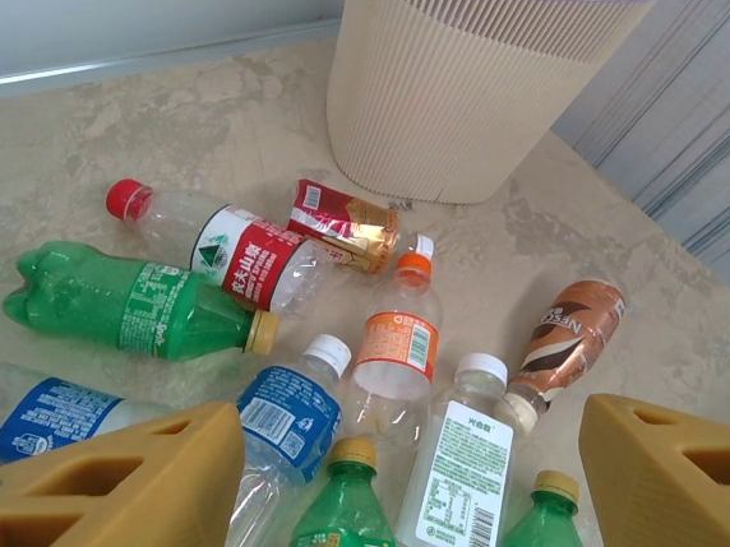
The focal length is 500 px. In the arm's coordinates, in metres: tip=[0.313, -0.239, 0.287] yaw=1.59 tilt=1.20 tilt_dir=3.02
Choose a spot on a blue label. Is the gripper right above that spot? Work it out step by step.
Blue label: at (283, 417)
Where the gripper would land: below the image
Offset right in the image ≈ -0.003 m
Offset up in the image ≈ 0.076 m
Image right, in the arm's axes = (cos(yaw), sin(yaw)) = (cos(1.59), sin(1.59)) = (-0.019, 1.000)
Image up, in the arm's axes = (-sin(yaw), cos(yaw)) = (-1.000, -0.019)
Move = offset right × image right + offset up × image up = -0.003 × (-0.019, 1.000) + 0.076 × (-1.000, -0.019) = (-0.076, -0.004) m
New position = tip + move = (0.313, -0.239) + (-0.076, -0.004) = (0.237, -0.243) m
Length of the move = √((-0.076)² + (-0.004)²) = 0.076 m
Lined up (within 0.02 m)? 0.076 ≥ 0.02, so no
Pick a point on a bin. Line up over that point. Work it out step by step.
Bin: at (460, 75)
Where the gripper would land: below the image
Offset right in the image ≈ 0.080 m
Offset up in the image ≈ 0.325 m
Image right, in the arm's axes = (cos(yaw), sin(yaw)) = (cos(1.59), sin(1.59)) = (-0.019, 1.000)
Image up, in the arm's axes = (-sin(yaw), cos(yaw)) = (-1.000, -0.019)
Move = offset right × image right + offset up × image up = 0.080 × (-0.019, 1.000) + 0.325 × (-1.000, -0.019) = (-0.327, 0.074) m
New position = tip + move = (0.313, -0.239) + (-0.327, 0.074) = (-0.014, -0.165) m
Length of the move = √((-0.327)² + 0.074²) = 0.335 m
Already lined up (within 0.02 m)? 0.335 ≥ 0.02, so no
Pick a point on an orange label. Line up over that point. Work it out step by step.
Orange label: at (398, 346)
Where the gripper would land: below the image
Offset right in the image ≈ 0.069 m
Offset up in the image ≈ 0.138 m
Image right, in the arm's axes = (cos(yaw), sin(yaw)) = (cos(1.59), sin(1.59)) = (-0.019, 1.000)
Image up, in the arm's axes = (-sin(yaw), cos(yaw)) = (-1.000, -0.019)
Move = offset right × image right + offset up × image up = 0.069 × (-0.019, 1.000) + 0.138 × (-1.000, -0.019) = (-0.139, 0.066) m
New position = tip + move = (0.313, -0.239) + (-0.139, 0.066) = (0.174, -0.173) m
Length of the move = √((-0.139)² + 0.066²) = 0.154 m
Already lined up (within 0.02 m)? 0.154 ≥ 0.02, so no
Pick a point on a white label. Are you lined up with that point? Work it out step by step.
White label: at (462, 464)
Where the gripper would land: below the image
Offset right in the image ≈ 0.121 m
Offset up in the image ≈ 0.070 m
Image right, in the arm's axes = (cos(yaw), sin(yaw)) = (cos(1.59), sin(1.59)) = (-0.019, 1.000)
Image up, in the arm's axes = (-sin(yaw), cos(yaw)) = (-1.000, -0.019)
Move = offset right × image right + offset up × image up = 0.121 × (-0.019, 1.000) + 0.070 × (-1.000, -0.019) = (-0.072, 0.120) m
New position = tip + move = (0.313, -0.239) + (-0.072, 0.120) = (0.241, -0.119) m
Length of the move = √((-0.072)² + 0.120²) = 0.140 m
Lined up (within 0.02 m)? 0.140 ≥ 0.02, so no
